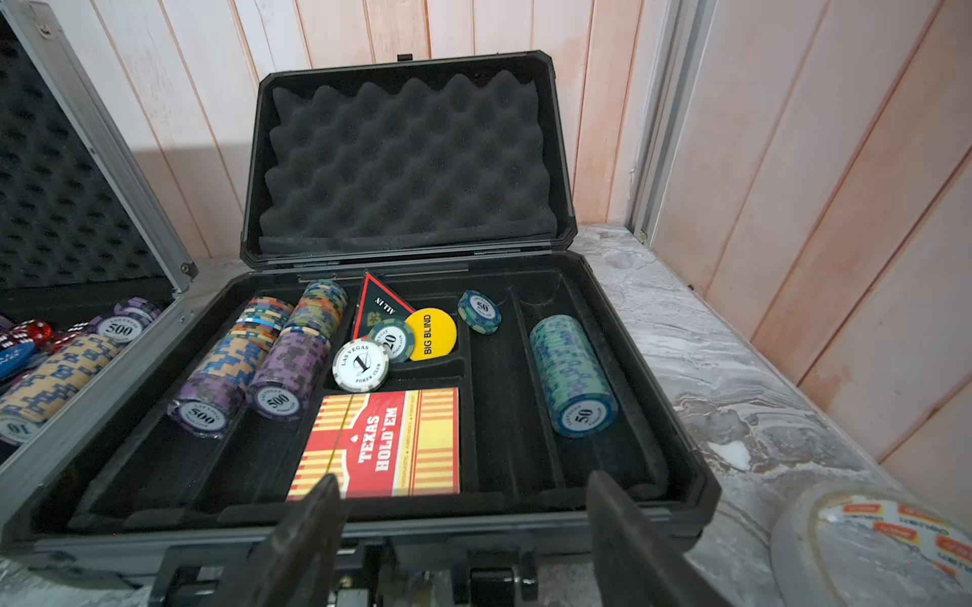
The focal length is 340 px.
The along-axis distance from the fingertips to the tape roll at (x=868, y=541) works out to 0.041 metres.
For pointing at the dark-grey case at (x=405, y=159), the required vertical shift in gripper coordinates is up.
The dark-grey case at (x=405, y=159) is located 0.349 metres from the end effector's fingertips.
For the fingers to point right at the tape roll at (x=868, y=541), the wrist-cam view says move down.
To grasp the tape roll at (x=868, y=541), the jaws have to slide right.
